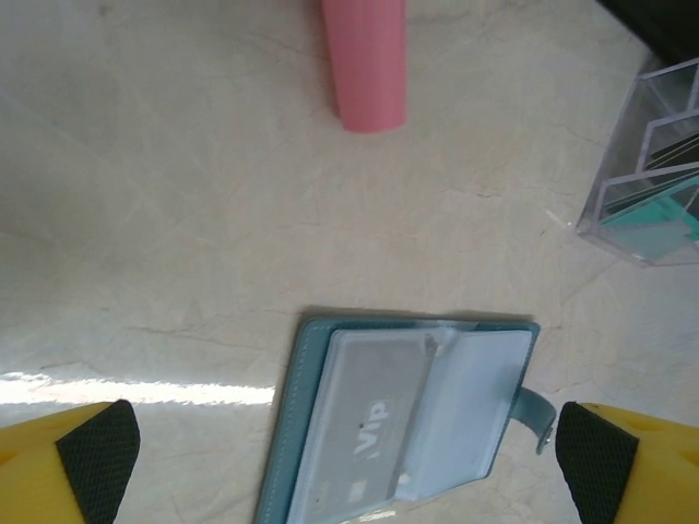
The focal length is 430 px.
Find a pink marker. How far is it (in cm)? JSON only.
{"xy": [365, 27], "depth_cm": 12.2}
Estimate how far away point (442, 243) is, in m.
0.195
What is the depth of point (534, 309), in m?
0.251
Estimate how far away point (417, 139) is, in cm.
17.1
